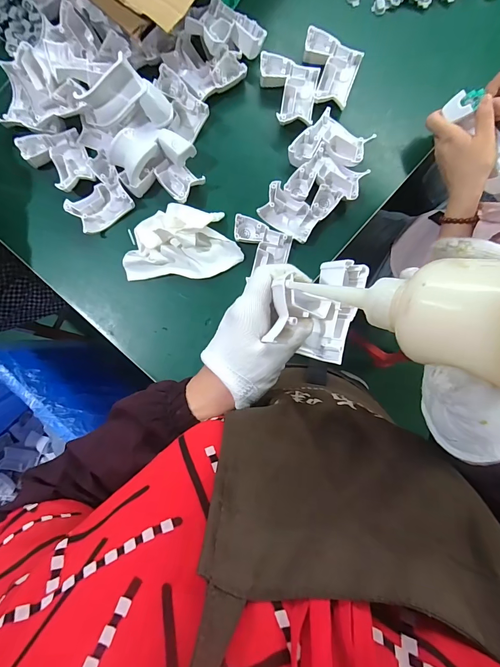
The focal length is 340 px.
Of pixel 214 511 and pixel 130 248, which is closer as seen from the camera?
pixel 214 511

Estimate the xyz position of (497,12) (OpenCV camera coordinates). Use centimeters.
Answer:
(39.3, -50.8, 53.3)

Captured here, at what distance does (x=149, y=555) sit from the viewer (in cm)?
17.1

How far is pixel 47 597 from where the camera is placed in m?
0.169

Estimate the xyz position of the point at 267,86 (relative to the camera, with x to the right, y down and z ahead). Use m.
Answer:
(0.028, -0.396, 0.540)

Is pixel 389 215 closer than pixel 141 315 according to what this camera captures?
No

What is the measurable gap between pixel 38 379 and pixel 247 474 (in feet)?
1.775

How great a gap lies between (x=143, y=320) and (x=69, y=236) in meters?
0.174

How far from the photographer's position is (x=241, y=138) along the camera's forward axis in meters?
0.552

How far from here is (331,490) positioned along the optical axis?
196 mm

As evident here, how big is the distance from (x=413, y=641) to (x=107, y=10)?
2.326ft

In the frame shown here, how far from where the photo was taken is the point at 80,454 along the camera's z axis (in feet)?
0.945

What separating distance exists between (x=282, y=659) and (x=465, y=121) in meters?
0.628

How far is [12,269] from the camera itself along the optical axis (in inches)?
26.46

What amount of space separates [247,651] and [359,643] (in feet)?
0.157

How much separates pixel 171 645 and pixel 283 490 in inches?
3.35

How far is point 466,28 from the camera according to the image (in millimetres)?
548

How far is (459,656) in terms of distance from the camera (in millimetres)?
149

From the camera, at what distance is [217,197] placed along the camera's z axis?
1.780ft

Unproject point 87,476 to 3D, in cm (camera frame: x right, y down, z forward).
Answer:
(-13.8, 12.2, 28.5)

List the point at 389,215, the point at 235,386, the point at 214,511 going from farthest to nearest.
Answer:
the point at 389,215 → the point at 235,386 → the point at 214,511

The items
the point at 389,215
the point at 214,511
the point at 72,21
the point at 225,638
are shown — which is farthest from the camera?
the point at 389,215

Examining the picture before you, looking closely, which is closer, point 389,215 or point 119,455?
point 119,455
